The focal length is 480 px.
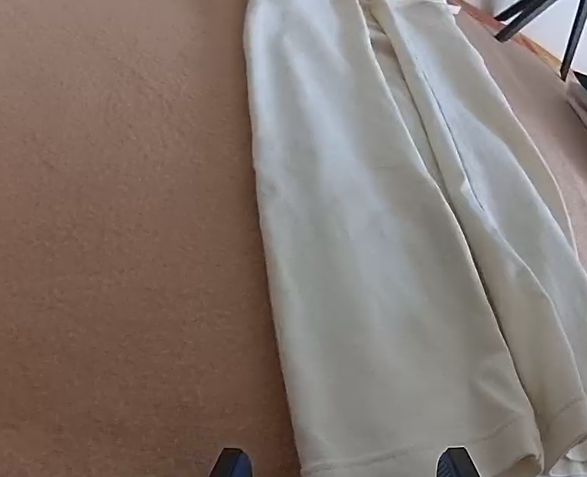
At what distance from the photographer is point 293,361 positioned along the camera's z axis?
143 millimetres

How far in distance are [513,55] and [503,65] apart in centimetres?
7.6

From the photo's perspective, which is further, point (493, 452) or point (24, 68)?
point (24, 68)

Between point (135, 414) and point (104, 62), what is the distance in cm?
17.8

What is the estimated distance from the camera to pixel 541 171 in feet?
0.95

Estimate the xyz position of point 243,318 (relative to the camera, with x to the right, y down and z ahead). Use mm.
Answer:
(-17, 26, 156)

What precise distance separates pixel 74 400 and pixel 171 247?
0.06 m

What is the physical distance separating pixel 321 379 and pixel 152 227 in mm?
80

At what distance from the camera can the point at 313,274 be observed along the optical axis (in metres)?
0.17

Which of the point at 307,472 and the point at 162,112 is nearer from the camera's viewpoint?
the point at 307,472

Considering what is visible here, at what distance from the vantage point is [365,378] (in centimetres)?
14.8

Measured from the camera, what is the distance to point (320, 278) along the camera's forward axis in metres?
0.17

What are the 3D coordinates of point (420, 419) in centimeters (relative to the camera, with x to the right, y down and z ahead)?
(4.2, 5.9, 14.4)

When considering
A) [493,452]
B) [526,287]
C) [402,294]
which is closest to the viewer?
[493,452]

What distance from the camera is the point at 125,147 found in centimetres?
18.6

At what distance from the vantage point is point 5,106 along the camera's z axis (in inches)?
7.12

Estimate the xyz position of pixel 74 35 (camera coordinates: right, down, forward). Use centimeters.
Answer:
(-12.2, -11.8, 22.7)

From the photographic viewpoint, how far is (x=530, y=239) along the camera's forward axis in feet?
0.79

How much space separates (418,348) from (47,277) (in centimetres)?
13.2

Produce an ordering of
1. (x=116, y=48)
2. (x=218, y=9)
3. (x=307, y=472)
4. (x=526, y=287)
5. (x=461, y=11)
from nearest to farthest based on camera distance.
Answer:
(x=307, y=472), (x=526, y=287), (x=116, y=48), (x=218, y=9), (x=461, y=11)

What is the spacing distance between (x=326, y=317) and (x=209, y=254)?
4.7 centimetres

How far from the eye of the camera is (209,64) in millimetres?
242

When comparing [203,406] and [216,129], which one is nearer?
[203,406]
